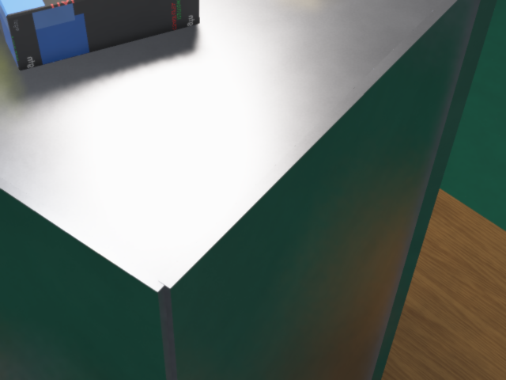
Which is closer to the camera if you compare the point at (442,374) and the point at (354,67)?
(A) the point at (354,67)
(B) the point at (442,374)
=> A
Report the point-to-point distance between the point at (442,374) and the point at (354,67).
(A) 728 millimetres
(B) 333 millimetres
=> A
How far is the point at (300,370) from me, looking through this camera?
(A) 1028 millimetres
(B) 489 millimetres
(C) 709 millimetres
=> B
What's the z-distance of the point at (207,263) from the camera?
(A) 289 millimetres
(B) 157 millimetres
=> A
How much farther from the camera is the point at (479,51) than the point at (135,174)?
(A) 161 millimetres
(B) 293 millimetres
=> A
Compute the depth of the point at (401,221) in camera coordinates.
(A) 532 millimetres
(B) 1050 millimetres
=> A
